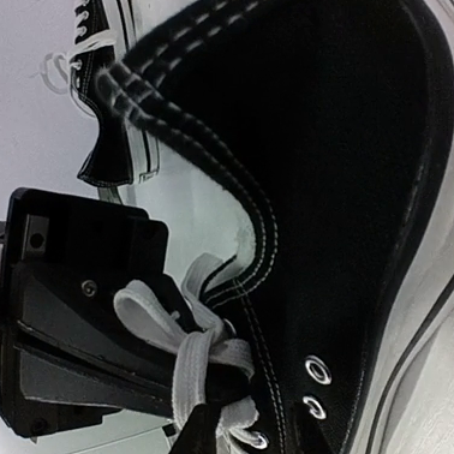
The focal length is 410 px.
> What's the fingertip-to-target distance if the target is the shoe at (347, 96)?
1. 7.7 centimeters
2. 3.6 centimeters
1.
